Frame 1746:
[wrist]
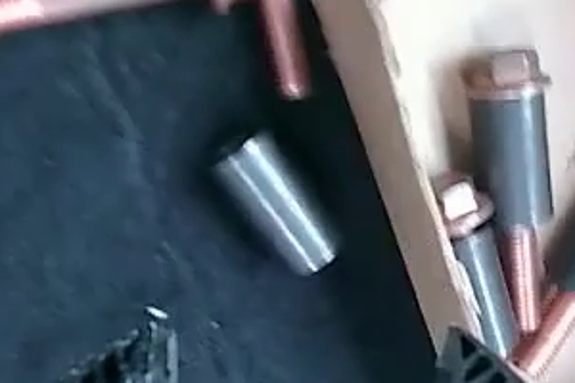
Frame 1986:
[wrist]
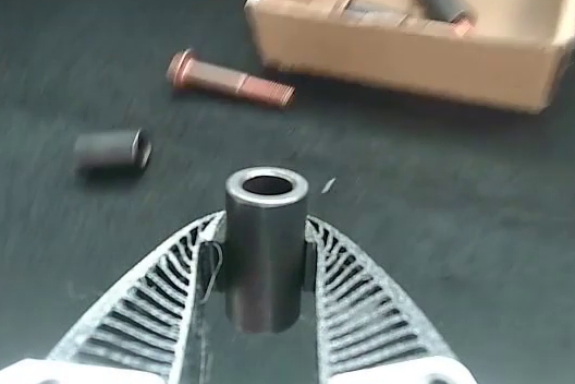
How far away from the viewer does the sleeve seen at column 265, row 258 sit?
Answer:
Its depth is about 11.5 cm.
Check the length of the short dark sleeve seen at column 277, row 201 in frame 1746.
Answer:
close to 3.8 cm
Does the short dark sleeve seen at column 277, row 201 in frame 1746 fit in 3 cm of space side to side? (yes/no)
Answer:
yes
